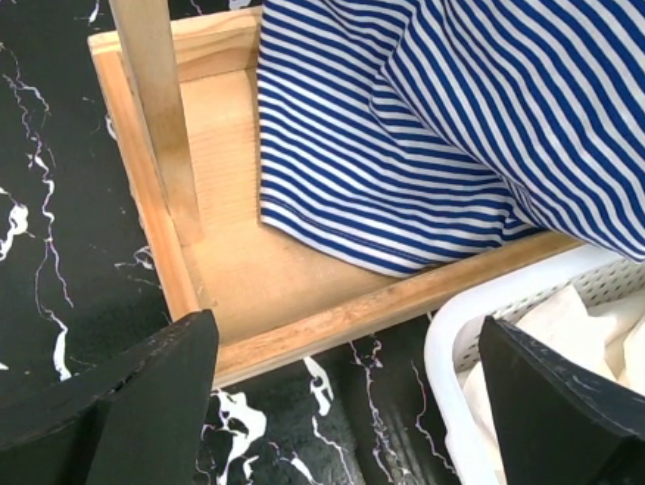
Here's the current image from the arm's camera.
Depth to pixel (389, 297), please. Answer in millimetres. about 341 millimetres
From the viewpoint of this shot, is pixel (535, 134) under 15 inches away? yes
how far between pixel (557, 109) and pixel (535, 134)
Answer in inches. about 0.7 inches
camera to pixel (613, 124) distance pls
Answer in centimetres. about 23.8 centimetres
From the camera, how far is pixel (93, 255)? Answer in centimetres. about 38.0 centimetres
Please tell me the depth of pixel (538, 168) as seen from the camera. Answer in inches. about 10.7 inches
